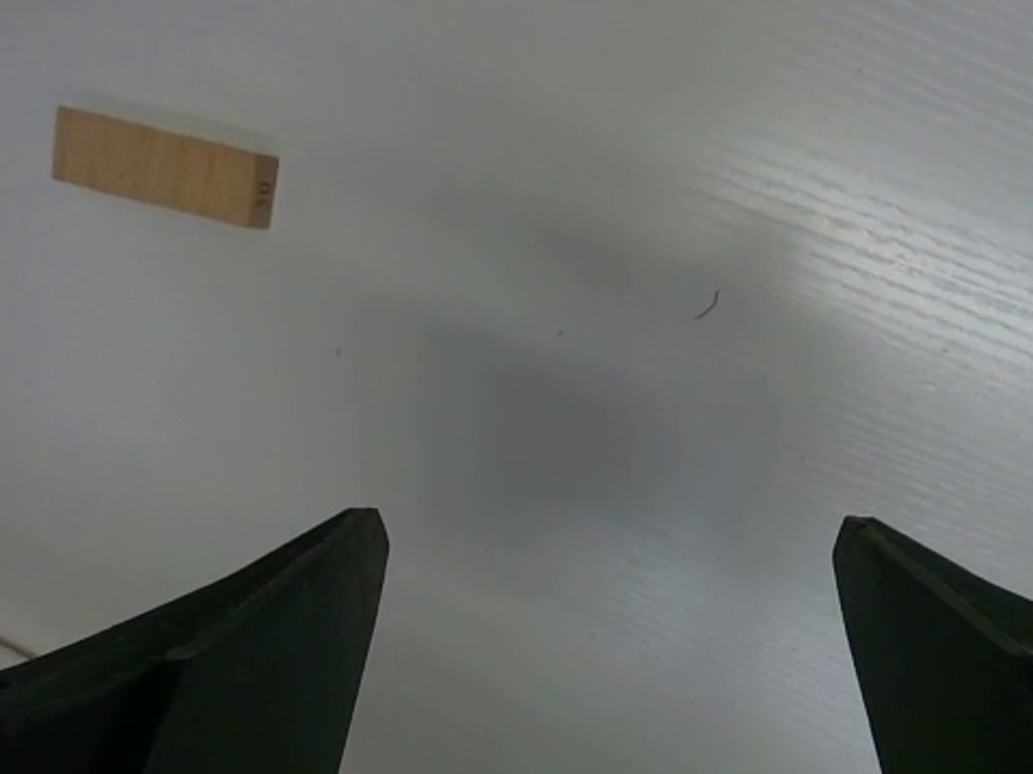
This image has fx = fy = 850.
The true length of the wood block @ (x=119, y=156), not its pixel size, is 7.7 centimetres.
